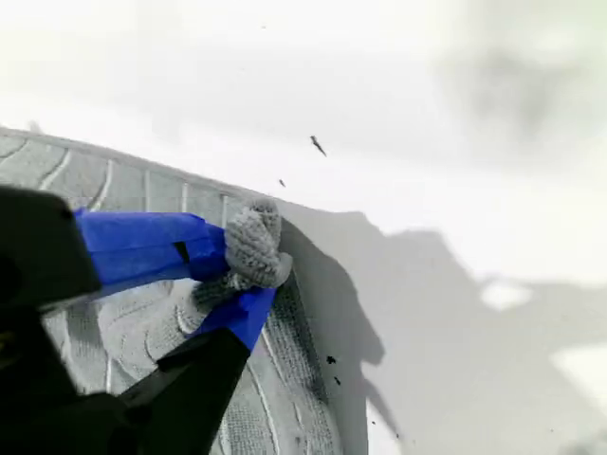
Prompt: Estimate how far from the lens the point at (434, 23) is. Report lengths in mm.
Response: 133 mm, roughly.

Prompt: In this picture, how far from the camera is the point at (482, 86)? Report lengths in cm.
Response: That's 13.0 cm.

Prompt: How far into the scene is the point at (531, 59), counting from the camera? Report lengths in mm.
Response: 123 mm or so.

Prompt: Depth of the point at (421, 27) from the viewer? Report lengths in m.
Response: The camera is 0.134 m from the point at (421, 27).

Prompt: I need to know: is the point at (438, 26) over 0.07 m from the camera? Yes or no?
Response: Yes

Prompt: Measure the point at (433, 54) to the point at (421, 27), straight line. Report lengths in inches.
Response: About 0.4 in.

